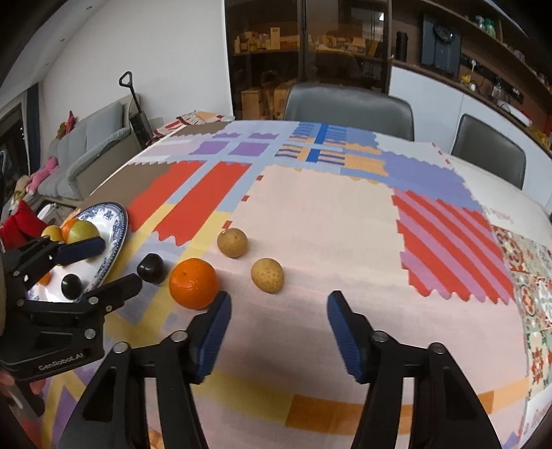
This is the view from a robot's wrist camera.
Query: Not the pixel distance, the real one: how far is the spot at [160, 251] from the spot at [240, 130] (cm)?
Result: 36.3 cm
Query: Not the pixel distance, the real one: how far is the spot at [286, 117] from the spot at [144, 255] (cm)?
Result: 50.5 cm
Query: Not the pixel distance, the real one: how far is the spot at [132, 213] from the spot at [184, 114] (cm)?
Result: 149.1 cm
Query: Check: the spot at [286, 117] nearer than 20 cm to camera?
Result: Nope
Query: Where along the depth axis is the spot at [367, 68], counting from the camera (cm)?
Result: 77.5 cm
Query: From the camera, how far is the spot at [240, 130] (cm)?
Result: 44.5 cm
